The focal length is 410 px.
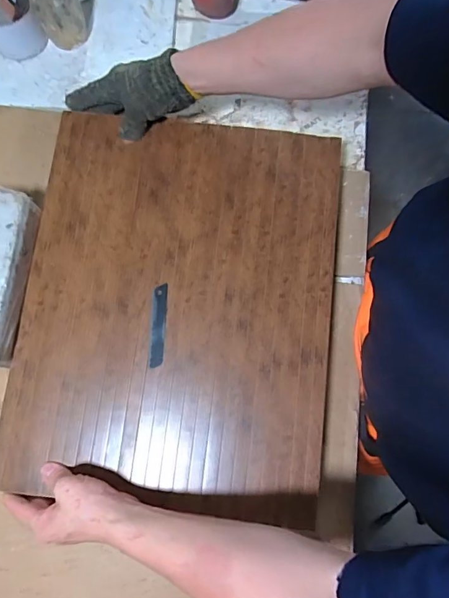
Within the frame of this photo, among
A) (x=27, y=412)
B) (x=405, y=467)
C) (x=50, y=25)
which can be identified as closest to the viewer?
(x=405, y=467)

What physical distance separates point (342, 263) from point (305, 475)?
276 mm

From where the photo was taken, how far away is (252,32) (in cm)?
42.9

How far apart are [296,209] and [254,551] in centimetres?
36.7

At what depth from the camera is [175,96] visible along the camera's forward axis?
18.99 inches

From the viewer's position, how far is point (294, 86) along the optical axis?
1.441 feet

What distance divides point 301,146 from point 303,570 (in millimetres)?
455

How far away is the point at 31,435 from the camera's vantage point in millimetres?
445

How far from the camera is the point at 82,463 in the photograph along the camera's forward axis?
0.441m

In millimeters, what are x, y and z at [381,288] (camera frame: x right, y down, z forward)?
(167, -11, 431)

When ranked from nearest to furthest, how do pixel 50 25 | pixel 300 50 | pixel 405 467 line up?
1. pixel 405 467
2. pixel 300 50
3. pixel 50 25

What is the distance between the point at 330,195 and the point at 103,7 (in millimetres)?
461

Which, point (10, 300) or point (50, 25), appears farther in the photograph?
point (50, 25)

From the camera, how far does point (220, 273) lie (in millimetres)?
487

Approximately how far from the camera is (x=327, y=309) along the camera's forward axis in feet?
1.553

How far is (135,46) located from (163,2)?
3.17 inches

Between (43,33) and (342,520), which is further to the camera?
(43,33)

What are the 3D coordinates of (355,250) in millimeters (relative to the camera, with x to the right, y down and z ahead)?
(176, -65, 551)

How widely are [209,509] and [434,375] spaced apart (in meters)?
0.266

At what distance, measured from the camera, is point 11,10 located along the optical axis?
0.606m

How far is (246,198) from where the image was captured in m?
0.507

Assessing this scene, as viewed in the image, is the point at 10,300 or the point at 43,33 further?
the point at 43,33

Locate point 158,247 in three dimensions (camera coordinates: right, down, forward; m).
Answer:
(-0.080, -0.062, 0.496)
